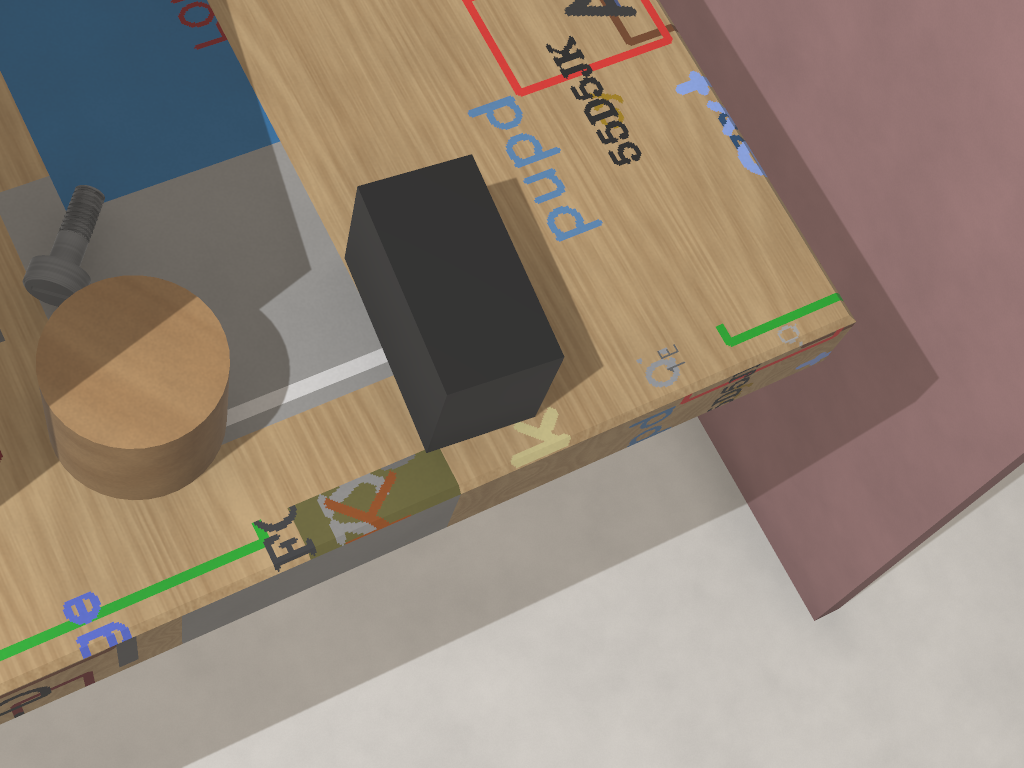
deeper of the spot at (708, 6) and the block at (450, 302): The spot at (708, 6)
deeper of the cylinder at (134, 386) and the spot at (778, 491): The spot at (778, 491)
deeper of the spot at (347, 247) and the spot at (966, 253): The spot at (966, 253)
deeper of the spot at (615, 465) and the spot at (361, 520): The spot at (615, 465)
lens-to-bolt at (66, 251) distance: 41.8 cm
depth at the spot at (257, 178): 44.8 cm
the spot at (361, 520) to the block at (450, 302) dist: 5.9 cm
